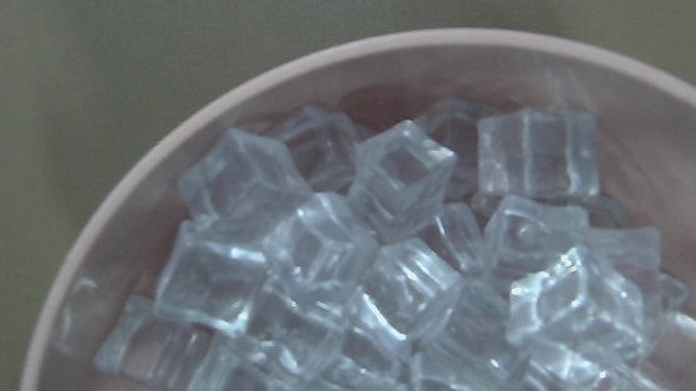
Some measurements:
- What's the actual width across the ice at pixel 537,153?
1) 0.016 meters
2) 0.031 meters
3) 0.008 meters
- 2
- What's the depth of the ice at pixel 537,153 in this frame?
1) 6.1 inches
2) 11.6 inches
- 1
